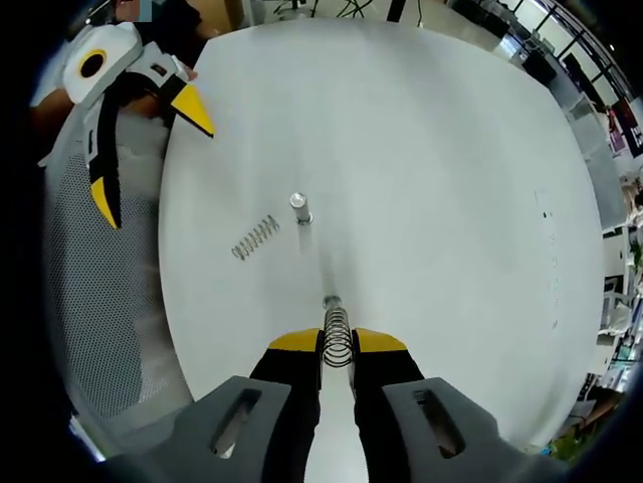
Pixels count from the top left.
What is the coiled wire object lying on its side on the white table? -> It is a metal spring.
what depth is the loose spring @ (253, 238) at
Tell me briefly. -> Maybe 7.8 inches.
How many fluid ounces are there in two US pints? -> Two US pints make 32 US fluid ounces.
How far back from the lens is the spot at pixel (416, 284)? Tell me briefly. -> I'd say 7.9 inches.
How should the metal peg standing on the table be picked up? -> Grip its sides and lift straight up.
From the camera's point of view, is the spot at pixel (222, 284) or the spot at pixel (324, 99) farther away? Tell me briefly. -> The spot at pixel (324, 99) is the farther one.
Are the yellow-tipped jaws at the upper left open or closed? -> They are open, with the tips spread apart.
